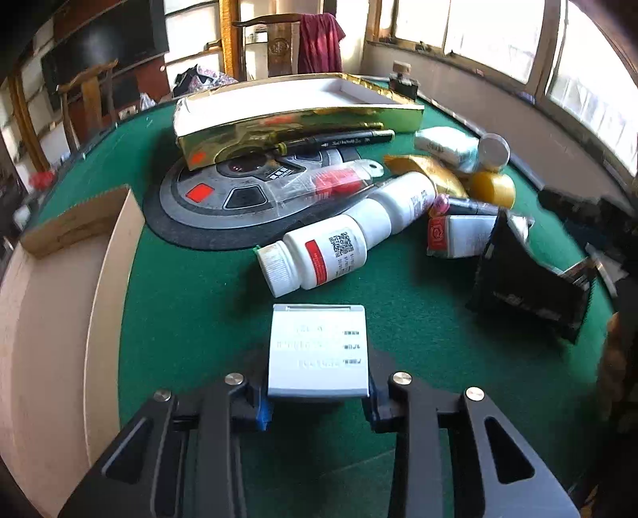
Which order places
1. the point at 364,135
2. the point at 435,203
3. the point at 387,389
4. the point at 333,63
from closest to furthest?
the point at 387,389 → the point at 435,203 → the point at 364,135 → the point at 333,63

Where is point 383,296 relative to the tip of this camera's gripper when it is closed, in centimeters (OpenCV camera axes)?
(4.0, -1.8, 1.1)

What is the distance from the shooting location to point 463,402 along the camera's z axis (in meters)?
0.06

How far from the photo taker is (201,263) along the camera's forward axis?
0.15 m

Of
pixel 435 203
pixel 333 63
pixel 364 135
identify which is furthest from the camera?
pixel 333 63

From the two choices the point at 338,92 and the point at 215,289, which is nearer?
the point at 215,289

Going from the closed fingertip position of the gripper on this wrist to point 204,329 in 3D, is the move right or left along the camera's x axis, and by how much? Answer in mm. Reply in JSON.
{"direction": "left", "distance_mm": 64}

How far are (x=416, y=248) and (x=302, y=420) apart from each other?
0.435ft

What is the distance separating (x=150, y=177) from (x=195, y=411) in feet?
0.84

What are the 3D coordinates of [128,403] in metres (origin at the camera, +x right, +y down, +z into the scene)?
(-0.108, 0.078, 0.093)

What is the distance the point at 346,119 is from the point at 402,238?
0.534 ft

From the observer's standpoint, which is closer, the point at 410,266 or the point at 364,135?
the point at 410,266

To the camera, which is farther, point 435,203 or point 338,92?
point 338,92

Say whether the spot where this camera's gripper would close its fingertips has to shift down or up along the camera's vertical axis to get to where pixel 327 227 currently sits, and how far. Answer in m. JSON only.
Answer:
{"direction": "up", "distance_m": 0.057}

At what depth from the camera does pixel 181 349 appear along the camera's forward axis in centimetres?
11.7

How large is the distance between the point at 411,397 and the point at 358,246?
0.286 ft

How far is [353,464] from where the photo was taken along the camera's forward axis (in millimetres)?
88

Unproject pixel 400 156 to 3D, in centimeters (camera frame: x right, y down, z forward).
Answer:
(7.3, -9.8, 19.0)

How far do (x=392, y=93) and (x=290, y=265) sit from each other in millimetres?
349

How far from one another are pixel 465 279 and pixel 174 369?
0.19 m

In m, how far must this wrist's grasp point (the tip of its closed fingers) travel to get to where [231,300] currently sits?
0.05

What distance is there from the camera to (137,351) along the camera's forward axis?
0.368ft

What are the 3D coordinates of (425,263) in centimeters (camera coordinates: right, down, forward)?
(7.5, -0.3, 15.8)

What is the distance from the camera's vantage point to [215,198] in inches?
7.34

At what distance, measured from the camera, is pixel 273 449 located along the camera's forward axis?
92 mm

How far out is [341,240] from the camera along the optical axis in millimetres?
130

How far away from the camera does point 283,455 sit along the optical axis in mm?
90
